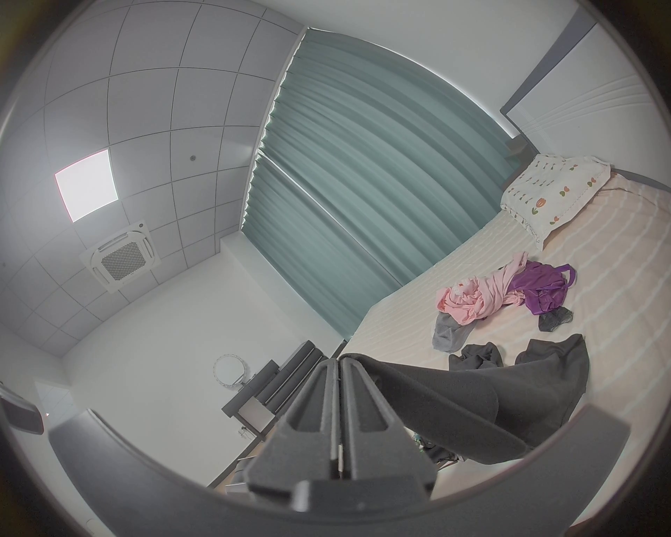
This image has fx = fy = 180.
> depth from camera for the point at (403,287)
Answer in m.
1.57
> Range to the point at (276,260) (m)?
3.07
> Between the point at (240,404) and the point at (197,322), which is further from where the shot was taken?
point at (197,322)
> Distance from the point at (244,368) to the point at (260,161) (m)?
3.04
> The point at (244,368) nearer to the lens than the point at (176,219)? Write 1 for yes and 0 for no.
0
